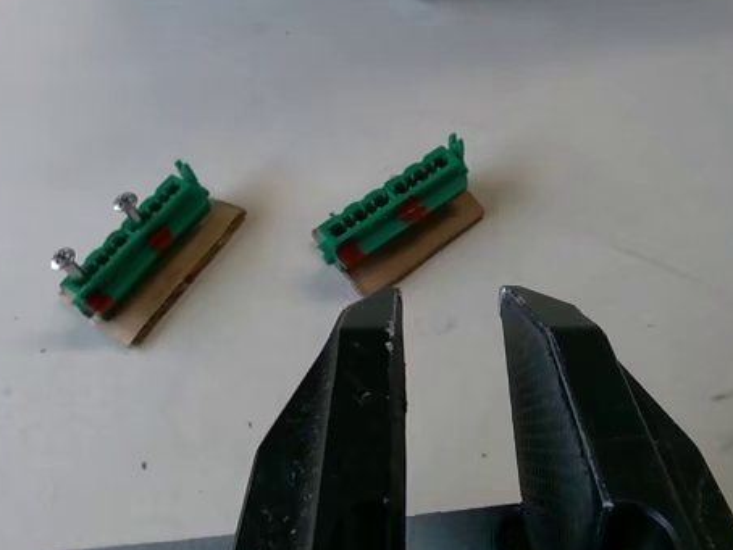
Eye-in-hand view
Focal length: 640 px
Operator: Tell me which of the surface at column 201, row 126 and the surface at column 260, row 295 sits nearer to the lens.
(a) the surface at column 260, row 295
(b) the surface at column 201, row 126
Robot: a
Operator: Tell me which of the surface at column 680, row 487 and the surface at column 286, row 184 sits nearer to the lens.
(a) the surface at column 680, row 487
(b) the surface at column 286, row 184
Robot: a
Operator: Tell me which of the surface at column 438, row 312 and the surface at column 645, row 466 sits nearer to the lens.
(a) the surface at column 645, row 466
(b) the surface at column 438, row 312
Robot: a
